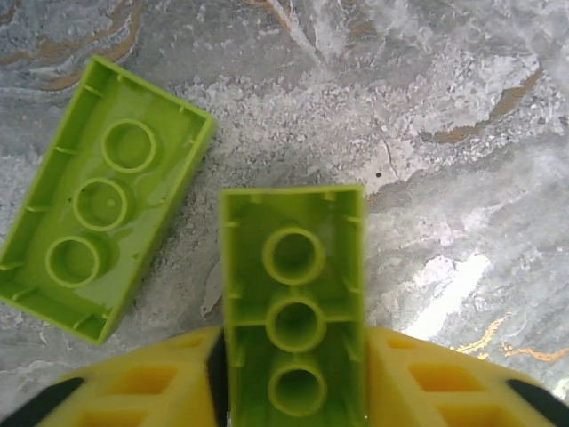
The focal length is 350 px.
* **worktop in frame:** Y
